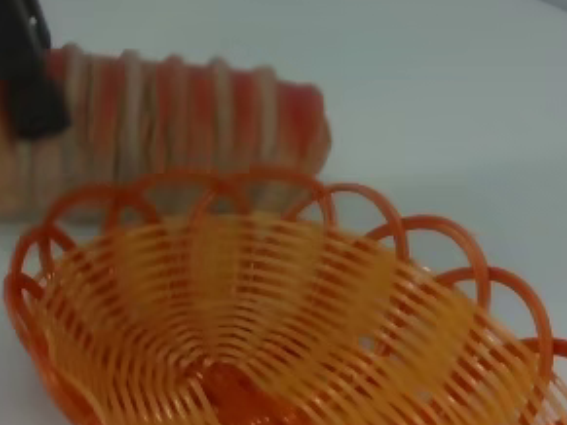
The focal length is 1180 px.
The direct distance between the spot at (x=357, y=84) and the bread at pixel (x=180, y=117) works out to 0.175 m.
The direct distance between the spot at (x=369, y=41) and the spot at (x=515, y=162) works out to 0.145 m.
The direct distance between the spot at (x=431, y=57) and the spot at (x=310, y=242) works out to 0.264 m.
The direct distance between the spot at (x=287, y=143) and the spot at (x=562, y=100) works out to 0.191 m.
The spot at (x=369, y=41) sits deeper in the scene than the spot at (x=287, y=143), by 0.199 m.
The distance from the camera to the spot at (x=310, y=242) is 0.338 m.
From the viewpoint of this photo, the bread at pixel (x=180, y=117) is 0.384 m away.
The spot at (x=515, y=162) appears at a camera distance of 0.476 m.
